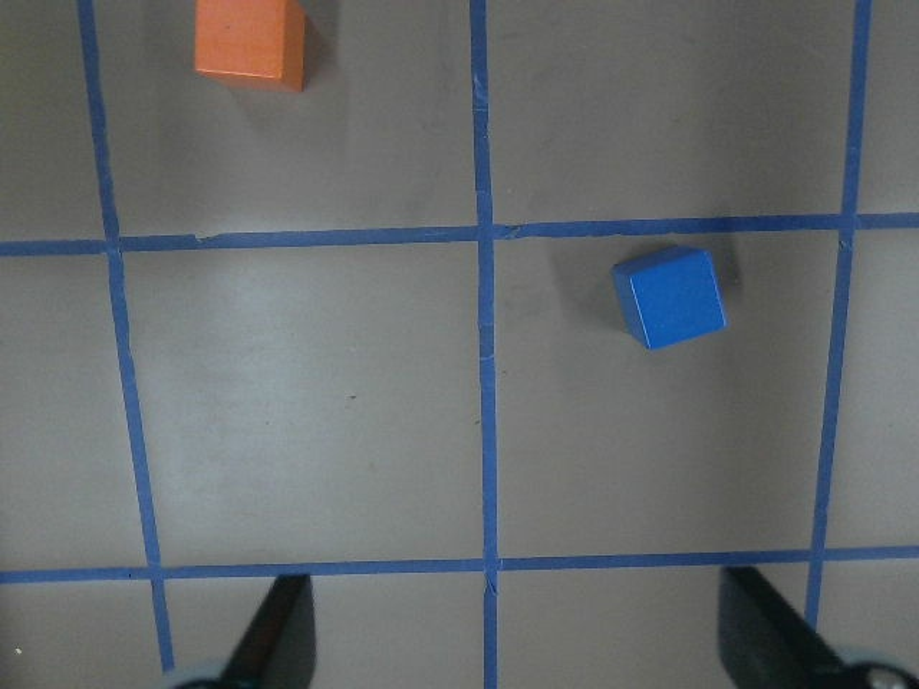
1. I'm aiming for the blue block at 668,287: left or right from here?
Right
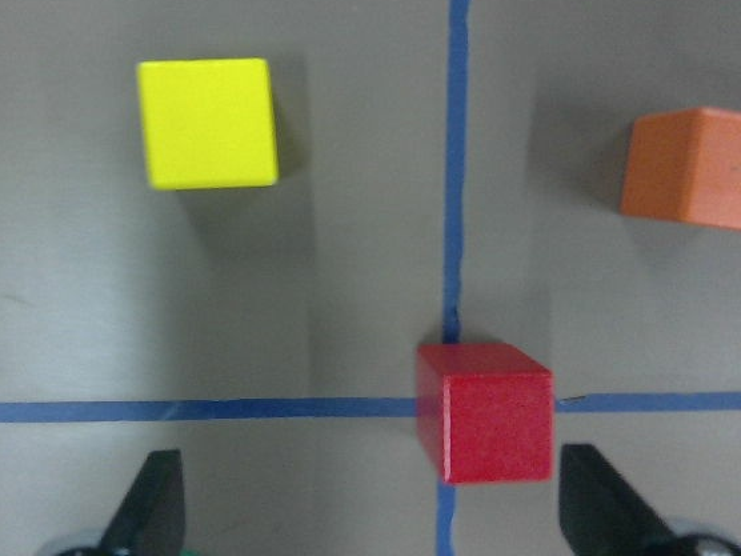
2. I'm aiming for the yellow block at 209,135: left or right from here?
Left
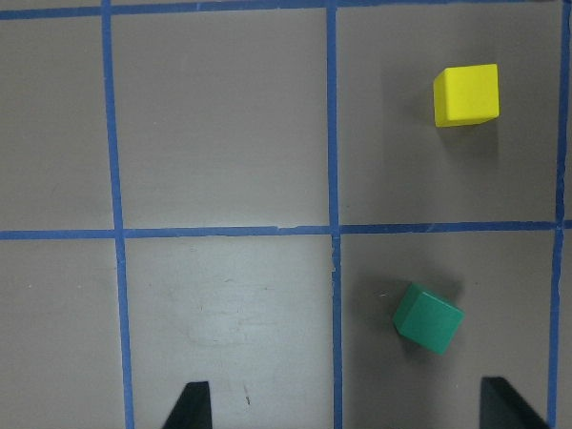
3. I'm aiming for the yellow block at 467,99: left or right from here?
Right
